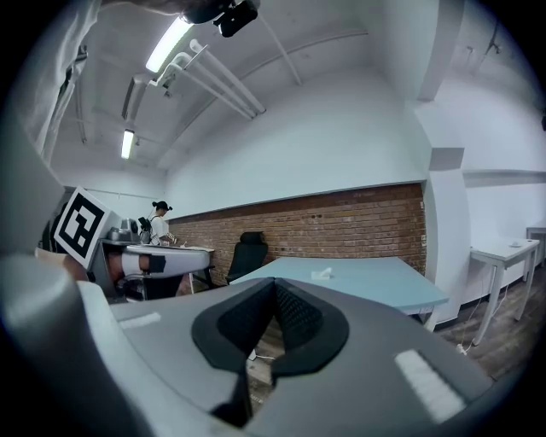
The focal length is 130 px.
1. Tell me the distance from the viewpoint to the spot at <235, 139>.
6.1 feet
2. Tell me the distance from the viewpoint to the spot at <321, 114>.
3.9 feet
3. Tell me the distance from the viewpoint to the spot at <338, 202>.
4.0 feet
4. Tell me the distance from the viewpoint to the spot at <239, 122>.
6.1 feet
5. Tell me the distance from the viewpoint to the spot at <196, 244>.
7.9 feet
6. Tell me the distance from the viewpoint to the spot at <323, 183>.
3.8 feet
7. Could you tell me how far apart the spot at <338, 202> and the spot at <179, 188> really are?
11.5 feet
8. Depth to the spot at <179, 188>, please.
9.2 feet
